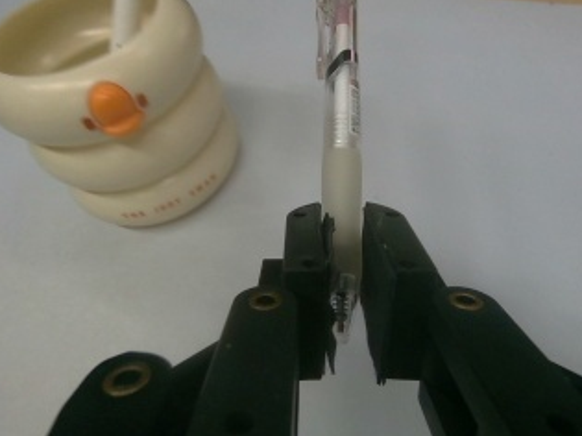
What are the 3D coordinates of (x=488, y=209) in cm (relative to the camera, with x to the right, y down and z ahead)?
(10.4, -0.4, 20.7)

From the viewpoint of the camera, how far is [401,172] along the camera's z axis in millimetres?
230

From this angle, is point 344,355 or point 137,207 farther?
point 137,207

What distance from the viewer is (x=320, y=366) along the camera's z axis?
3.23 inches

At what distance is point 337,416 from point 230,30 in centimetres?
30.4

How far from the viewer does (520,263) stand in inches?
7.46

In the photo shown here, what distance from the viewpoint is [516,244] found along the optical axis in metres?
0.195

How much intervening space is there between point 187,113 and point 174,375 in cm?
15.3

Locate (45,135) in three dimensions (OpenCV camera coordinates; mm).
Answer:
(-102, -34, 169)

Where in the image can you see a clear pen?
(340,152)

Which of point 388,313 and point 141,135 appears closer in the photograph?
point 388,313

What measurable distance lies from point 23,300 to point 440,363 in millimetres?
229

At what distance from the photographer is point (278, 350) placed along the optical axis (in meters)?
0.061

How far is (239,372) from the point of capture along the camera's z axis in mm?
56

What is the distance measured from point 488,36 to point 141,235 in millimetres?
276

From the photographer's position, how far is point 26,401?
0.189m

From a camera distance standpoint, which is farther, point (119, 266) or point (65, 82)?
point (119, 266)

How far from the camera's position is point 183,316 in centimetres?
20.1
